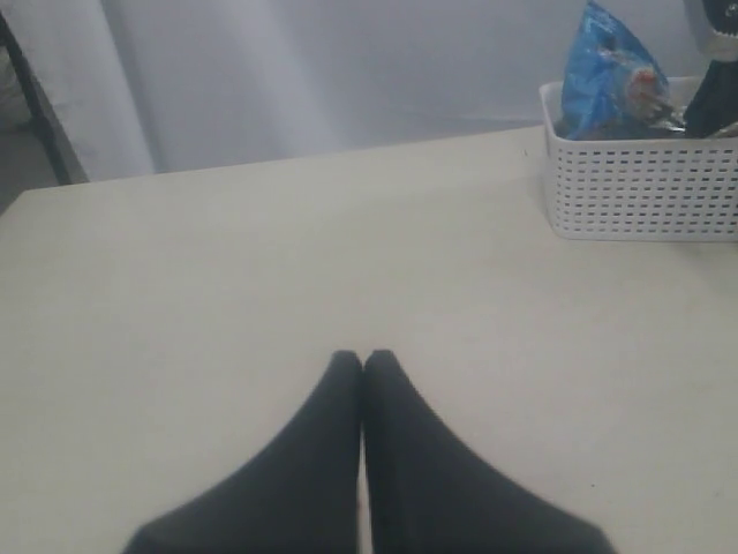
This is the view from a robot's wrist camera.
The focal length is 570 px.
| depth reading for the point at (100,222) | 24.8 in |
| Euclidean the point at (275,311)–the point at (559,447) | 9.5 in |
| the point at (120,404) depth | 15.8 in |
| the point at (275,311) camera distance | 18.5 in |
| depth to the point at (559,447) | 13.3 in |
